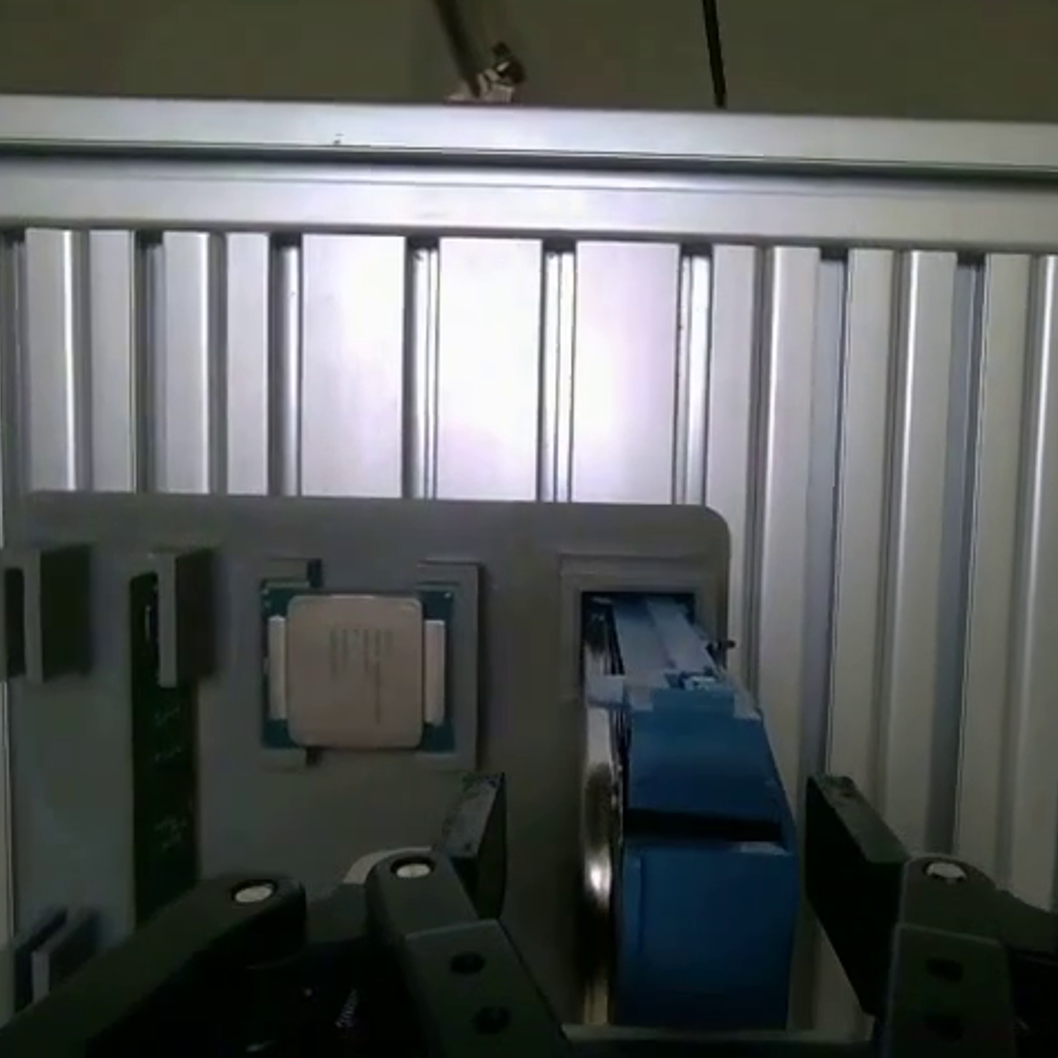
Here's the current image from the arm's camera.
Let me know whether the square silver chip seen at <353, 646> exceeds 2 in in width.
No
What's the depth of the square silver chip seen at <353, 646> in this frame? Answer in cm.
Approx. 23.0 cm
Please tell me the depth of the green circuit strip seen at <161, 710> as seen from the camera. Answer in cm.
Approx. 22.9 cm
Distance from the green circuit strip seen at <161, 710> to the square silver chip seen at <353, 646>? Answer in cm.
Approx. 5.3 cm
